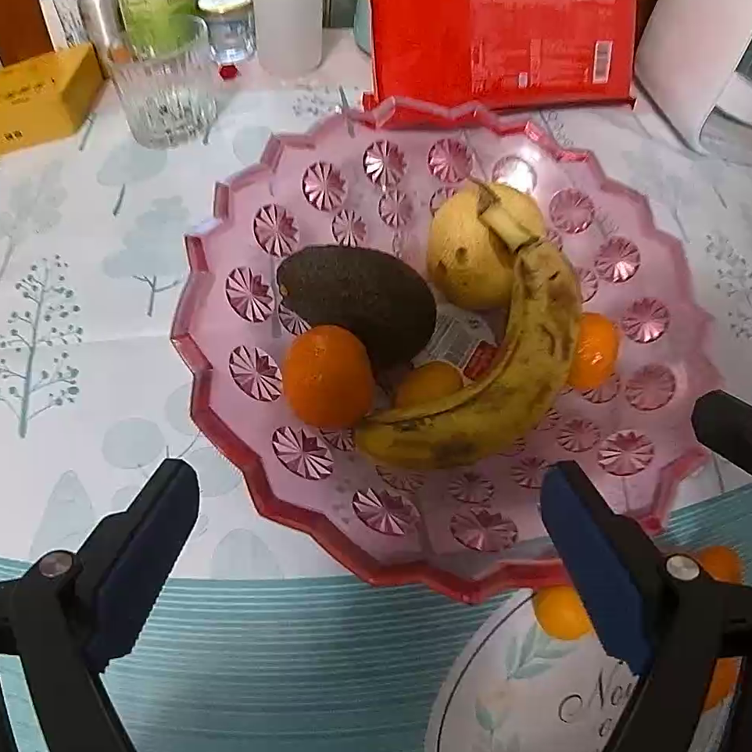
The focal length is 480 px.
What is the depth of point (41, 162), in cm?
33.3
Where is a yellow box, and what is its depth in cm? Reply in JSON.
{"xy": [34, 102], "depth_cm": 30.9}
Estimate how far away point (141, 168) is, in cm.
33.1
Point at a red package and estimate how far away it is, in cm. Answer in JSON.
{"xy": [490, 21], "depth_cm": 30.0}
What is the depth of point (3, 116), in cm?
31.0
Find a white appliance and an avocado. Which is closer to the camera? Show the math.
White appliance: at (742, 91), depth ≈ 30.4 cm
Avocado: at (368, 292), depth ≈ 22.2 cm
Compare the depths: 22.2 < 30.4
Closer: avocado
